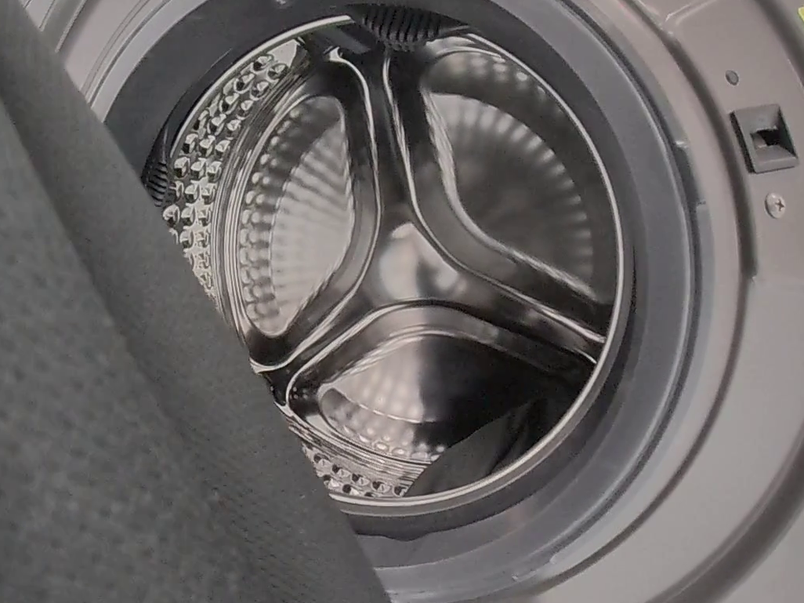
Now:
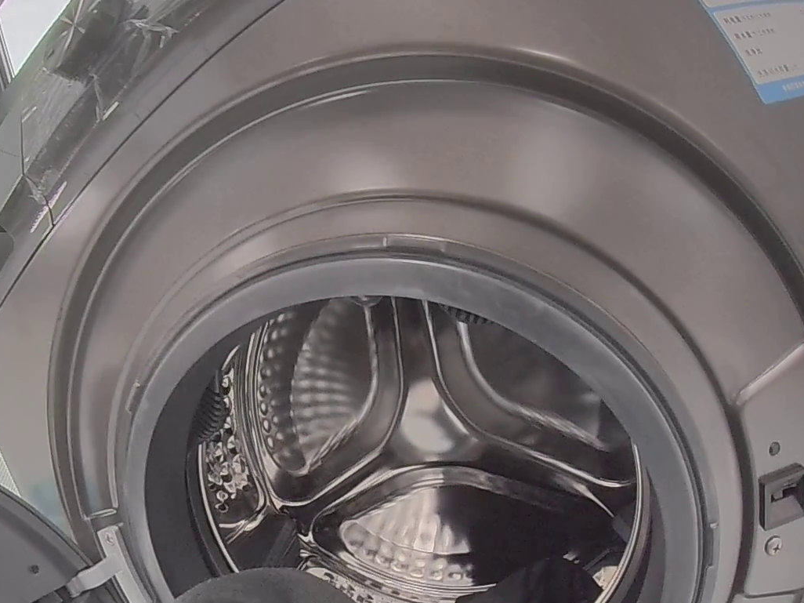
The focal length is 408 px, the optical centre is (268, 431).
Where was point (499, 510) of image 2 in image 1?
[480, 363]
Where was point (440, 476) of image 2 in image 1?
[418, 322]
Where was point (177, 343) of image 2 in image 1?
[110, 70]
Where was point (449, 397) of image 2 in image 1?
[426, 232]
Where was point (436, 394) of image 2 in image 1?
[412, 229]
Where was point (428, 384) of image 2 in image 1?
[404, 219]
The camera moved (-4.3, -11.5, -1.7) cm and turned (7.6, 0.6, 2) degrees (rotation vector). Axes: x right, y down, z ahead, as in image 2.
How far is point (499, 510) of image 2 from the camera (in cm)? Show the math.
Match in image 1: (480, 363)
Lens distortion: too large to triangulate
Depth ≈ 42.3 cm
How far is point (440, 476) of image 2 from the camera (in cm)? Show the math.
Match in image 1: (418, 322)
Lens distortion: too large to triangulate
Depth ≈ 43.8 cm
